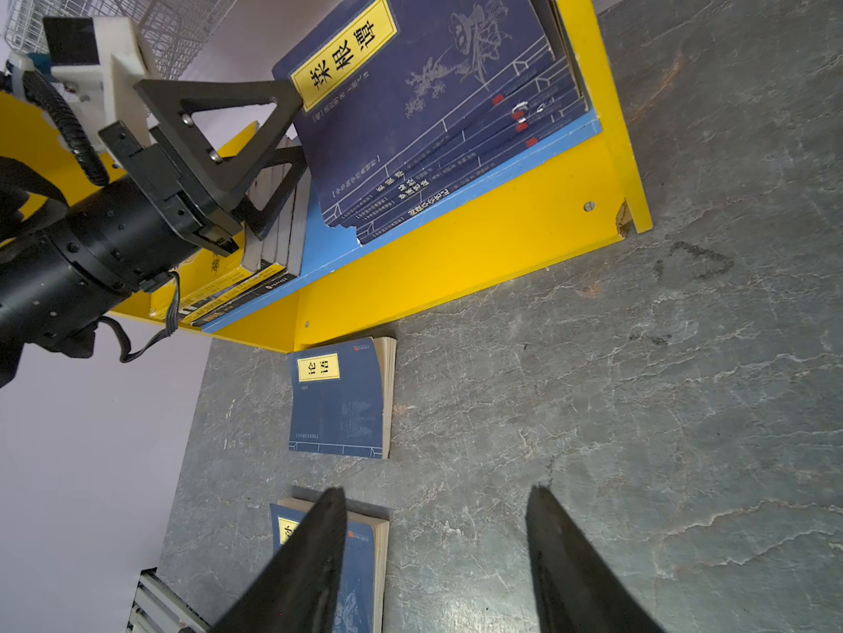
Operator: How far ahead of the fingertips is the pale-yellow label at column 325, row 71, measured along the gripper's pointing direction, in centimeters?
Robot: approx. 22.1 cm
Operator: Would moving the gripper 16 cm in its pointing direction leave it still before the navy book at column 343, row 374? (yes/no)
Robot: yes
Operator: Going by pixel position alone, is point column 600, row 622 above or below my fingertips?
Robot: below
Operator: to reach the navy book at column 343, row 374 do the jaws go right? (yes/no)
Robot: no
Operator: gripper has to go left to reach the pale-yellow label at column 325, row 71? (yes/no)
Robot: yes
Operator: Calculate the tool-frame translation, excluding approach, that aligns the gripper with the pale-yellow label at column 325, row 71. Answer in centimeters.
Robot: left: 7.5 cm, up: 11.4 cm
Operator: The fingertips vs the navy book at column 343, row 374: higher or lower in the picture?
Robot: lower
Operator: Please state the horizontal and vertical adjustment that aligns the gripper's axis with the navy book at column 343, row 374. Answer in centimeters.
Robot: left: 11.7 cm, down: 18.8 cm
